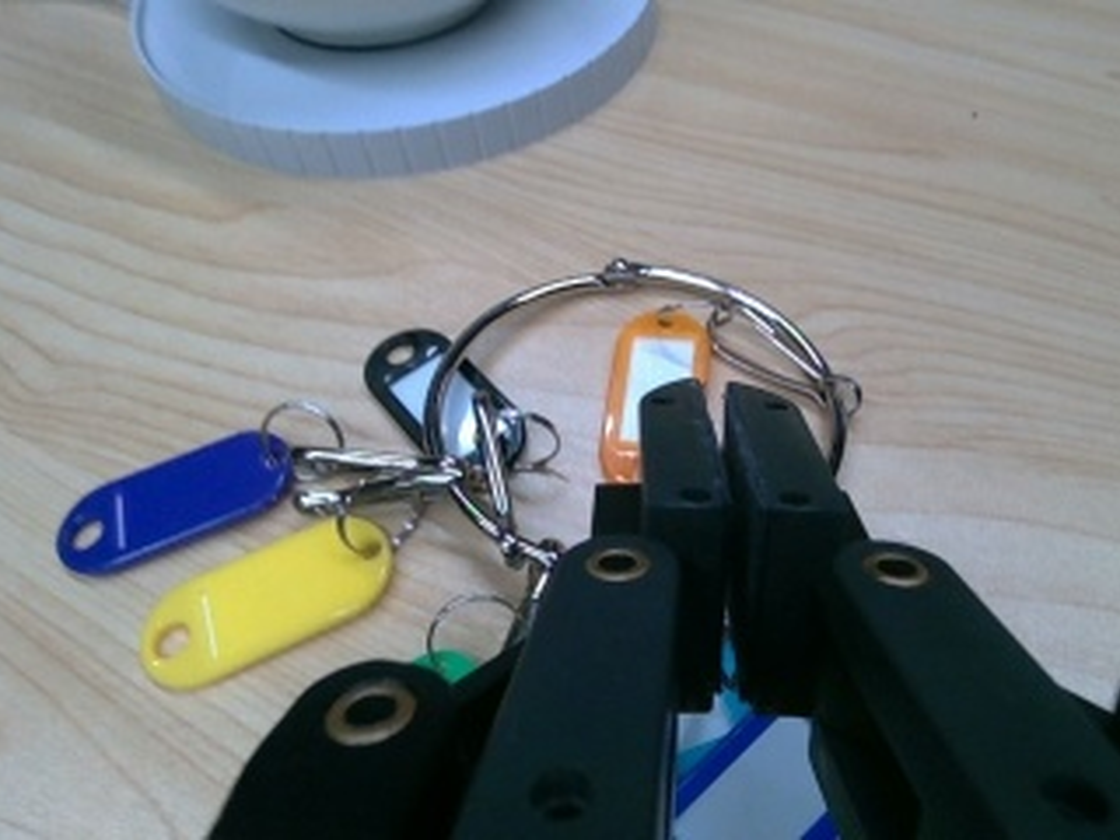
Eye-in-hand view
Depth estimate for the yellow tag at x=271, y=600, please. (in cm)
14.3 cm
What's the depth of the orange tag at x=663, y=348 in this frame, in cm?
17.5 cm
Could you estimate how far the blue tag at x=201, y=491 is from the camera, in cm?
15.6 cm
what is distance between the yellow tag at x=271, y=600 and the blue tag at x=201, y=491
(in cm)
3.2 cm
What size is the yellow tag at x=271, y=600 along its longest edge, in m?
0.048 m
